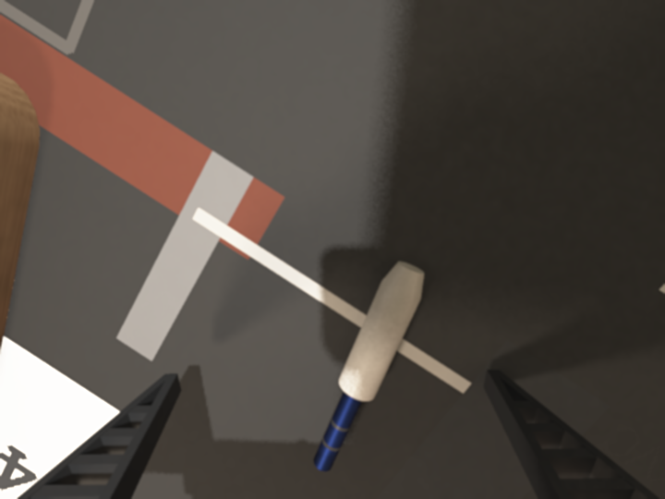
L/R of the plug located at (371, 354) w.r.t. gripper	right
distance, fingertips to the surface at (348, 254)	0.038 meters
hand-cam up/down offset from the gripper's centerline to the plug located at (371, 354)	up 0.012 meters
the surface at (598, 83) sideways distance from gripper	right 0.067 meters
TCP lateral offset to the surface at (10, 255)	left 0.106 meters
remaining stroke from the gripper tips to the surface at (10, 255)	0.027 meters
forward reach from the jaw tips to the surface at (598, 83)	0.018 meters
